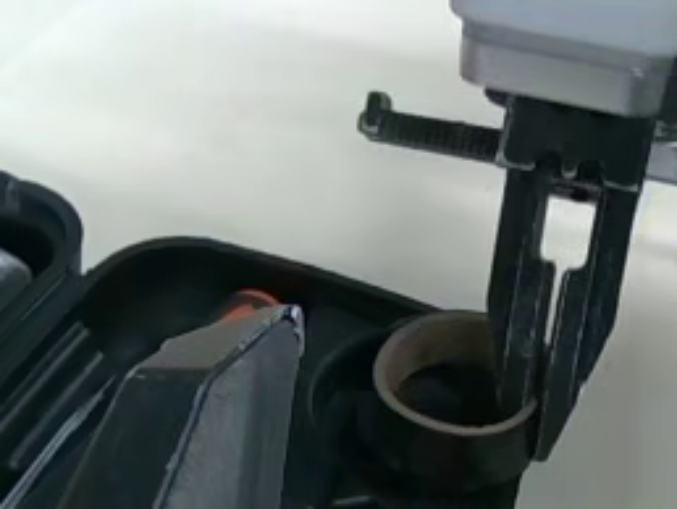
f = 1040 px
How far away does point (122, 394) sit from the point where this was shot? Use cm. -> 8.3 centimeters
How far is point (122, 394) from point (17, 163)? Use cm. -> 34.1 centimeters
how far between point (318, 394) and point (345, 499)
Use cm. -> 3.4 centimeters
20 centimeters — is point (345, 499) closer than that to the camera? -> no
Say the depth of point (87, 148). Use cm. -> 41.7 centimeters
